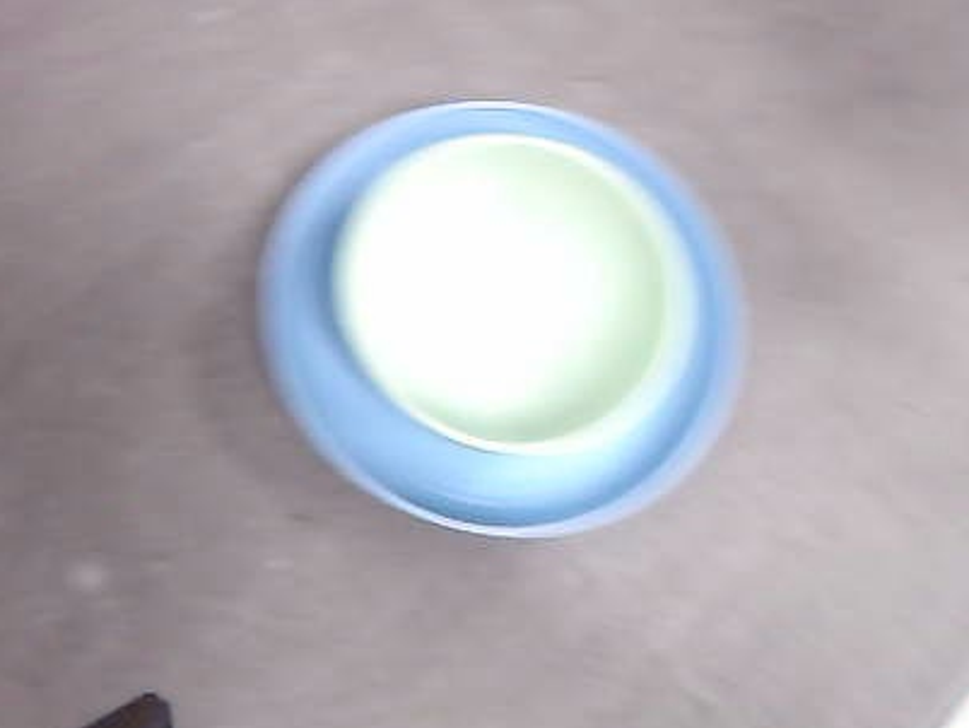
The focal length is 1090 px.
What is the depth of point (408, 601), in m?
0.448
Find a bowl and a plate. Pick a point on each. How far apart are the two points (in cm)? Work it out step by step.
Bowl: at (512, 288), depth ≈ 49.8 cm
Plate: at (304, 372), depth ≈ 45.4 cm
Gap in the image plane ≈ 9.3 cm
Depth gap = 49.8 - 45.4 = 4.4 cm
Distance = √(gap in the image plane² + depth gap²) = √(9.3² + 4.4²) = 10.3 cm
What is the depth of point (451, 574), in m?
0.455
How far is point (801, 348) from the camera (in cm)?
52.0
